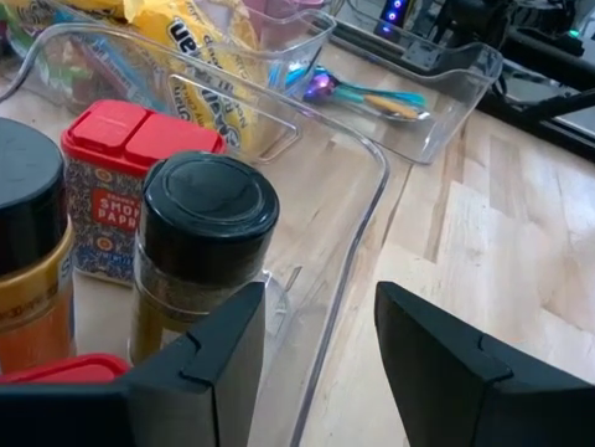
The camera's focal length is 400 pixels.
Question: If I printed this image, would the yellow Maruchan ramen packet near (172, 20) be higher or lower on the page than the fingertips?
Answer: The yellow Maruchan ramen packet near (172, 20) is higher in the image.

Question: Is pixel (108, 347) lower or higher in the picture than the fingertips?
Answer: Pixel (108, 347) is lower in the picture.

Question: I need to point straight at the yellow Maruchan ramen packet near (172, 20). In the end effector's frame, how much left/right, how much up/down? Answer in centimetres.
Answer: Move 8.6 cm to the left and 9.3 cm up.

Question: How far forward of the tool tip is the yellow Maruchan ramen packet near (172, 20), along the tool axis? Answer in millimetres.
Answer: The yellow Maruchan ramen packet near (172, 20): 194 mm.

